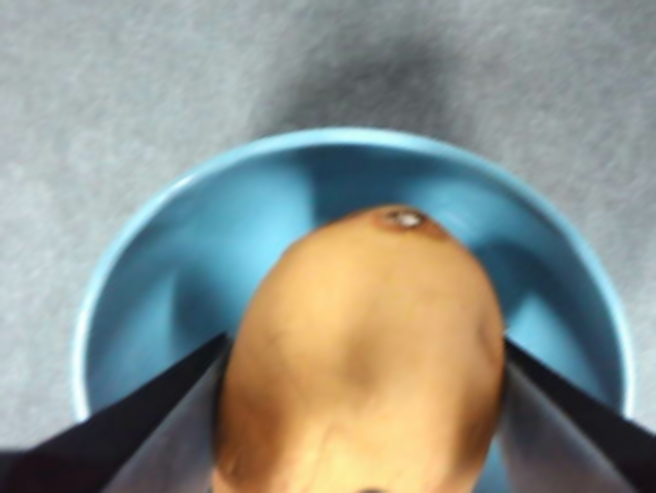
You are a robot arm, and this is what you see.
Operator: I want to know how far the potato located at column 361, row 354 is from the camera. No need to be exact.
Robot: 4in
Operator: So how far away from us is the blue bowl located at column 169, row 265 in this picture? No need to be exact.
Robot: 5in
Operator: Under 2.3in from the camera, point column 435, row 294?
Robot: no
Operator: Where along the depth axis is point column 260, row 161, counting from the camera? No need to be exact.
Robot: 4in
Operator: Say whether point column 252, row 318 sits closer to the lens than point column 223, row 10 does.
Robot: yes
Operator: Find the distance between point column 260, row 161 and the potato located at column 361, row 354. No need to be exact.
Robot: 2in
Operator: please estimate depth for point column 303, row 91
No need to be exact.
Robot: 6in
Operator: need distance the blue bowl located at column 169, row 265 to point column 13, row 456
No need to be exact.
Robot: 3in
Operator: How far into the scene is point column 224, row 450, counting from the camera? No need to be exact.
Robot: 4in
